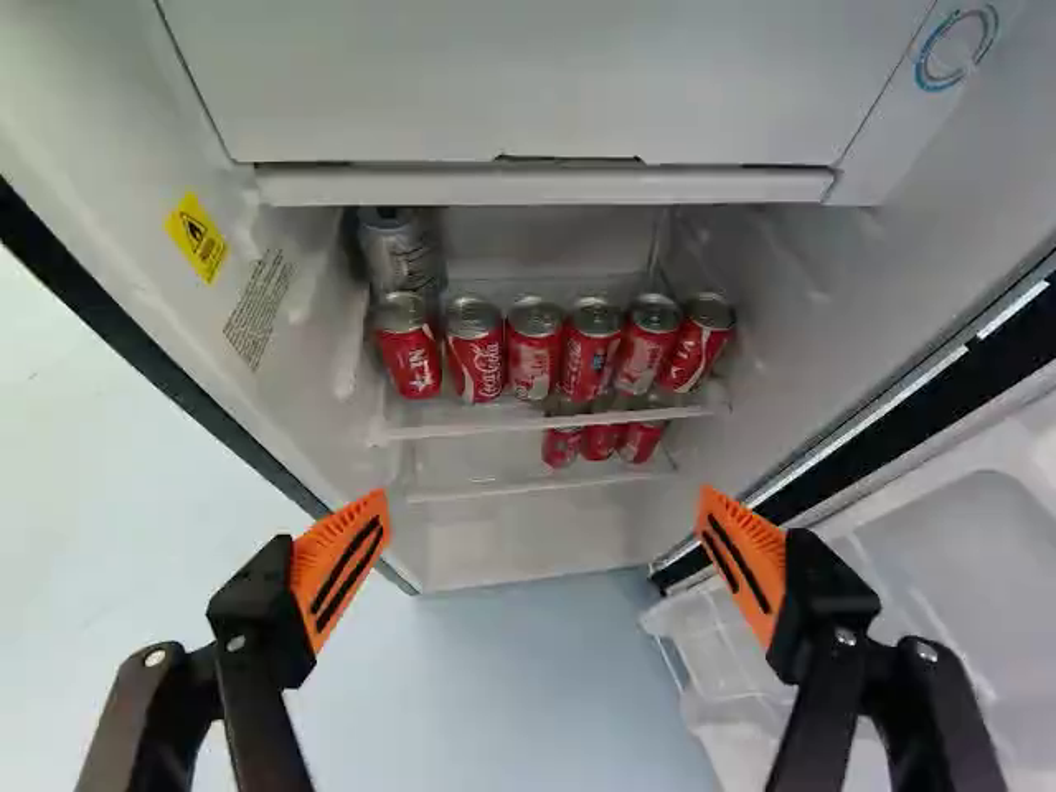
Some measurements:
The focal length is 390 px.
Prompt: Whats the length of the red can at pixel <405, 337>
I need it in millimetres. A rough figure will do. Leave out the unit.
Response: 107

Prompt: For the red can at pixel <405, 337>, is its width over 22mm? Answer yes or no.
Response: yes

